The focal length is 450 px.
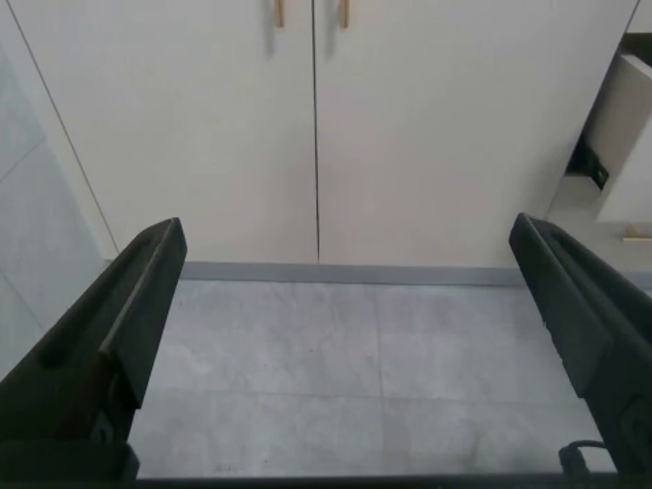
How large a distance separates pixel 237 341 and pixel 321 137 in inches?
18.15

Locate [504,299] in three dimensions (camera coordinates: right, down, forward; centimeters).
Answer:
(40.3, 12.5, 101.2)

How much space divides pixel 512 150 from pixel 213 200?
526 millimetres

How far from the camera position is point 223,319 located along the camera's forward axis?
96.6cm

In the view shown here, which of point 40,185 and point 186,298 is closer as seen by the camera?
point 40,185

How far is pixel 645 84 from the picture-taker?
1.933 feet

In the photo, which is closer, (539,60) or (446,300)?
(539,60)

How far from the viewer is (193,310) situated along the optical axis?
0.982m

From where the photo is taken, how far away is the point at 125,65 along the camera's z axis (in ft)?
2.124

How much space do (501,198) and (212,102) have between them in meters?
0.528

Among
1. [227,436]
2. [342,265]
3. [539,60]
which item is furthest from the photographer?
[342,265]

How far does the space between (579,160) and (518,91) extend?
193 millimetres

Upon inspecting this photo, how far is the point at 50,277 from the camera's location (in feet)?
2.437

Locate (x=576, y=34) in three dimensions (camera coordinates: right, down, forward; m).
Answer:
(0.343, -0.288, 0.615)

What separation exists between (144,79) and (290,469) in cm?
66.3

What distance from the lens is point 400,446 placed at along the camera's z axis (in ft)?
2.543

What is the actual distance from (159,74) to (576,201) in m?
0.743

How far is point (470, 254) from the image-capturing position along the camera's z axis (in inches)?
35.98

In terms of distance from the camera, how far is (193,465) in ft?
2.429

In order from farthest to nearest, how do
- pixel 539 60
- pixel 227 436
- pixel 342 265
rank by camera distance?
pixel 342 265 → pixel 227 436 → pixel 539 60

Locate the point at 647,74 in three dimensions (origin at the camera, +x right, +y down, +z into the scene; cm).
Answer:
(42.1, -22.3, 58.8)

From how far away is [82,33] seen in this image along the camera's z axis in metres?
0.616

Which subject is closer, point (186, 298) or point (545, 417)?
point (545, 417)
